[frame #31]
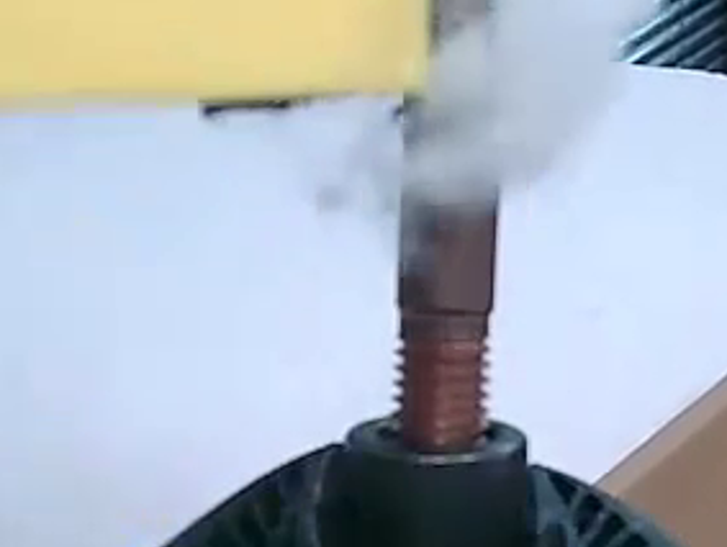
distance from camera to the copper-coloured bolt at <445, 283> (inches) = 4.7
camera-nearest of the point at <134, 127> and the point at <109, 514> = point at <109, 514>
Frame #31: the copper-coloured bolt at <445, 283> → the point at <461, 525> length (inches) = 1.0
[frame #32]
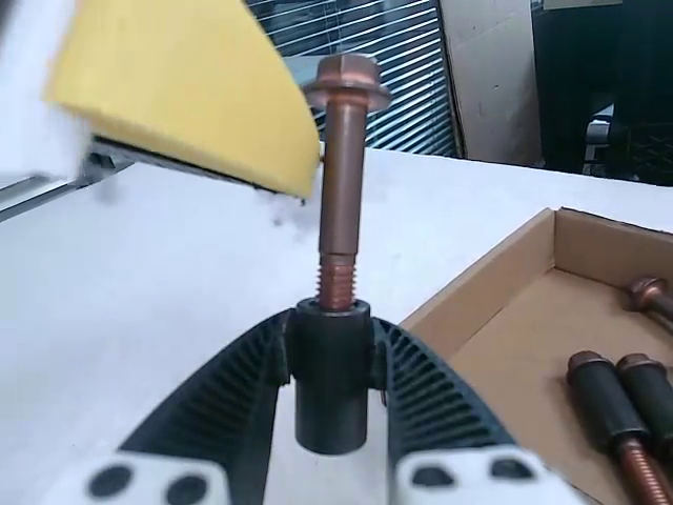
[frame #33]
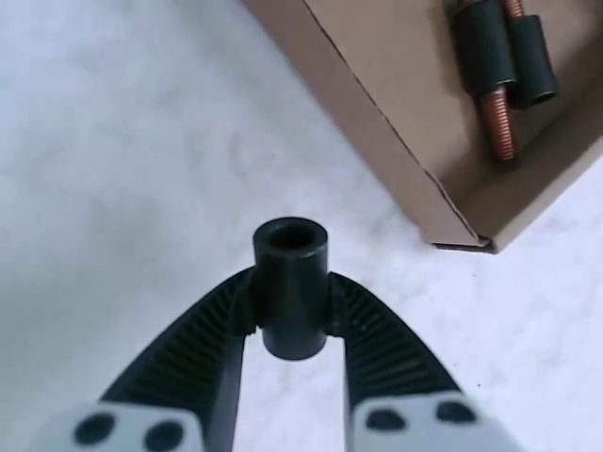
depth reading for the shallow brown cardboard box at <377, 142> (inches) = 6.6
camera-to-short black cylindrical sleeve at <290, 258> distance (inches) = 4.3
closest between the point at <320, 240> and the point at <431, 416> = point at <431, 416>
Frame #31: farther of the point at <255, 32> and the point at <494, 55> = point at <494, 55>
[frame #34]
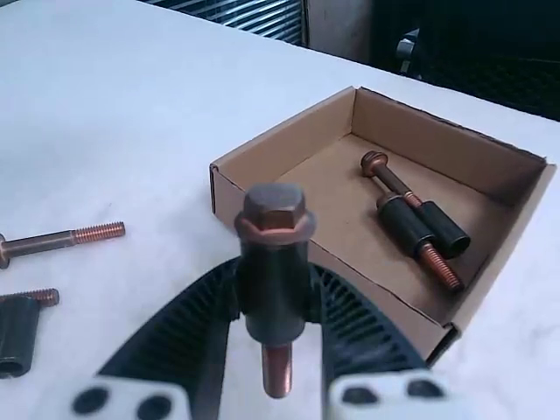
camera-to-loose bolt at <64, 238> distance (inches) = 9.3
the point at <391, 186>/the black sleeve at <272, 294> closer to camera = black sleeve at <272, 294>
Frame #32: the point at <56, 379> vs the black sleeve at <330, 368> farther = point at <56, 379>
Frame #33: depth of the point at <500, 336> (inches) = 7.6
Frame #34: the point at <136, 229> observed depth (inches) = 10.0
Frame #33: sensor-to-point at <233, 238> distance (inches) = 6.7
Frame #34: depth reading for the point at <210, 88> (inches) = 15.9
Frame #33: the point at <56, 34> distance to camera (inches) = 6.3
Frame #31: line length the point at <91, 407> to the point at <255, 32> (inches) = 11.2
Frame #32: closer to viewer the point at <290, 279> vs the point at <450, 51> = point at <290, 279>
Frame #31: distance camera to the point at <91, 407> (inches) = 14.0
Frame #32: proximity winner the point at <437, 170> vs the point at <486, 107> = point at <437, 170>
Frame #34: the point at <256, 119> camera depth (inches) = 14.4
